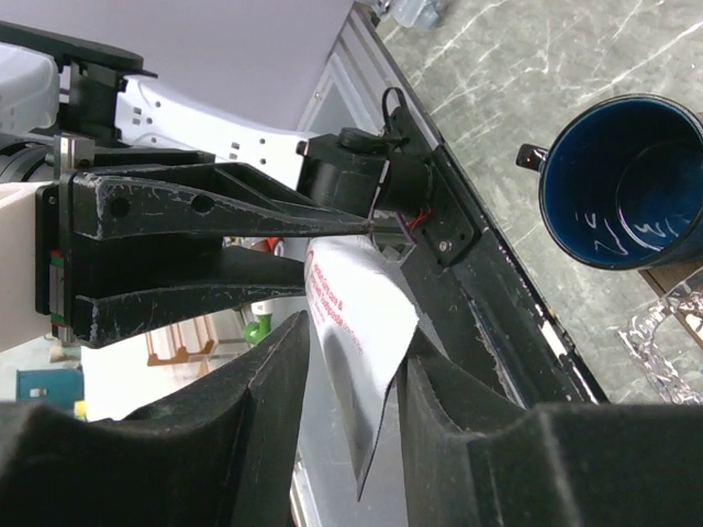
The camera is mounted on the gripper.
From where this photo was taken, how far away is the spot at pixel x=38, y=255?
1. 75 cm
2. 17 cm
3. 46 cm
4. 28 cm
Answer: 2
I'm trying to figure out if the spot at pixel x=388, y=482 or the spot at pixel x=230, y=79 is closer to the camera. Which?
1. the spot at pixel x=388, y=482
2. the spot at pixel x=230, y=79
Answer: 1
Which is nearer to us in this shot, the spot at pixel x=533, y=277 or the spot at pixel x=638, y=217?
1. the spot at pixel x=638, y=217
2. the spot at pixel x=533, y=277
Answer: 1
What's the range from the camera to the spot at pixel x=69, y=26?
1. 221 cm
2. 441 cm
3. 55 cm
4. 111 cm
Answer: 3
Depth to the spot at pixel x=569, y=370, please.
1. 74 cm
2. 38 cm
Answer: 2
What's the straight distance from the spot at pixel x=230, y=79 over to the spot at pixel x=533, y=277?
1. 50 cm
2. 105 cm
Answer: 1
